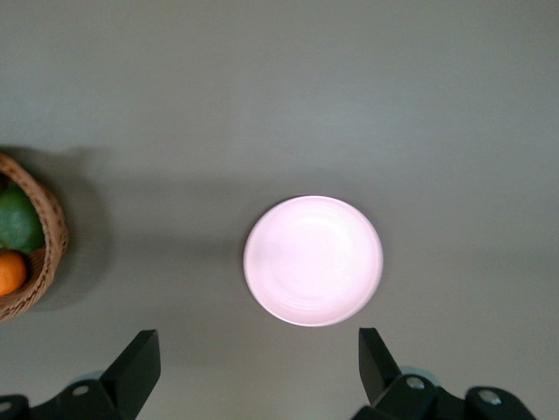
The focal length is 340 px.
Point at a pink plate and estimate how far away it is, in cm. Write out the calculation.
Position in the image: (313, 251)
Edge pixels: (244, 261), (382, 261)
Apparent size = 382 − 244 = 138 px
Actual size ≈ 20.1 cm
Distance from the camera = focal length × actual size / apparent size = 340 × 20.1 / 138 = 49.5 cm
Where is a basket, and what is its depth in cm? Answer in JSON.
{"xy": [44, 258], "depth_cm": 48.6}
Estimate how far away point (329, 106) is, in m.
0.479
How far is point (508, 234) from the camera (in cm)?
51.0
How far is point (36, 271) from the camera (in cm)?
48.6
